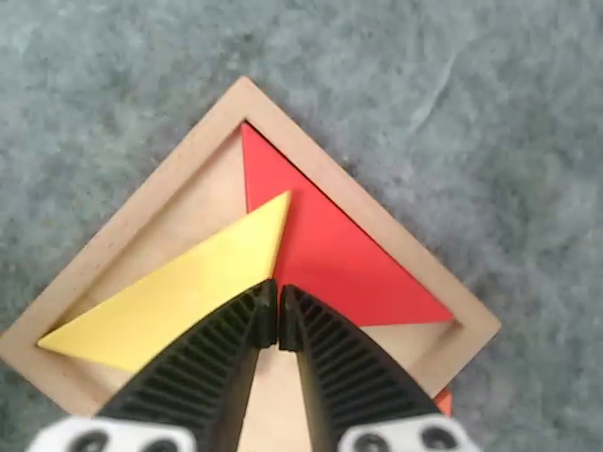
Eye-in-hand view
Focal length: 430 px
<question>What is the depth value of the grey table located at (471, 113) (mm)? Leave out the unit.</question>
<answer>147</answer>
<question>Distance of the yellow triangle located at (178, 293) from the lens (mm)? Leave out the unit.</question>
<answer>135</answer>
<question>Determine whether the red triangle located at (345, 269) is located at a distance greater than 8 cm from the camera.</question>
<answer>yes</answer>
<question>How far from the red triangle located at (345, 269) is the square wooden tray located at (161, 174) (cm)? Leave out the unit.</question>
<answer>6.7</answer>
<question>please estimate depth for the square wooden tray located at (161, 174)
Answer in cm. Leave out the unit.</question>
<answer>13.8</answer>
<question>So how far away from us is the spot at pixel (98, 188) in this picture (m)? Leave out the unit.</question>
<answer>0.145</answer>
